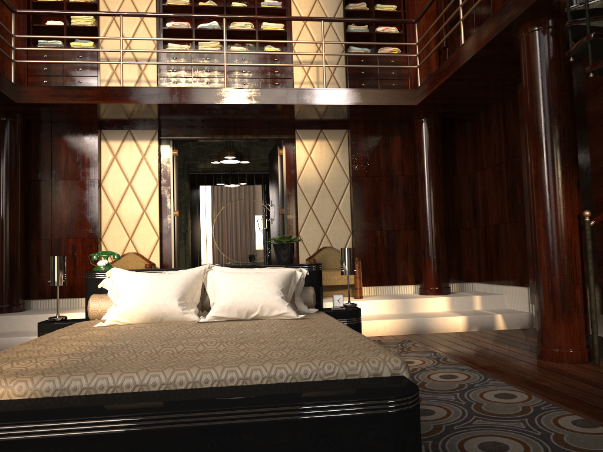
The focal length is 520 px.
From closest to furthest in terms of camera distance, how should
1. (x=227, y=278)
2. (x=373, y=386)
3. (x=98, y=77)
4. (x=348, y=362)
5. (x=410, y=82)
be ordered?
(x=373, y=386)
(x=348, y=362)
(x=227, y=278)
(x=98, y=77)
(x=410, y=82)

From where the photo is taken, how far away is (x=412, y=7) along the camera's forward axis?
616 centimetres

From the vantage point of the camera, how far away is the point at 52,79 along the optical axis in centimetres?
561

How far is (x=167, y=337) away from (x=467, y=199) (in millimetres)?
4526

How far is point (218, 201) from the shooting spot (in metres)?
7.58

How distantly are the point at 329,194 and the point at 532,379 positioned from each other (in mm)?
3357

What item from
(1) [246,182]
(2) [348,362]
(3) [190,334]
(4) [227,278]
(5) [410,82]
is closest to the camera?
(2) [348,362]

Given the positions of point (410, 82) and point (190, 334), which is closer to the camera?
point (190, 334)

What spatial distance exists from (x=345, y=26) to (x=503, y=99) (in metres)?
2.07

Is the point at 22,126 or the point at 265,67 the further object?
the point at 265,67

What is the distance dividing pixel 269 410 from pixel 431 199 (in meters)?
4.48

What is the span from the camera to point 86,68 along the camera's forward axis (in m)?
5.66

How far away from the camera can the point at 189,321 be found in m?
2.65

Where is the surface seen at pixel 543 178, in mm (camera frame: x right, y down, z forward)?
(1551, -303, 3342)

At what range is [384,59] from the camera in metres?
6.08

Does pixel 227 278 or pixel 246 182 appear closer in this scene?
pixel 227 278

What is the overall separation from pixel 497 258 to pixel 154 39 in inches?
158

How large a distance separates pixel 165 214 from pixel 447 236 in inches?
124

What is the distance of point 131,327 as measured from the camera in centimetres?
247

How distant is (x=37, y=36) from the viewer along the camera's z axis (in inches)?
192

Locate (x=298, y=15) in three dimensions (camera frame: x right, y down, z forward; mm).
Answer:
(-30, -2398, 5932)

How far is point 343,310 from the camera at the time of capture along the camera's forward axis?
10.7ft

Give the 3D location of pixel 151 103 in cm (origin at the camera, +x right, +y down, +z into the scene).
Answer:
(-142, -116, 492)
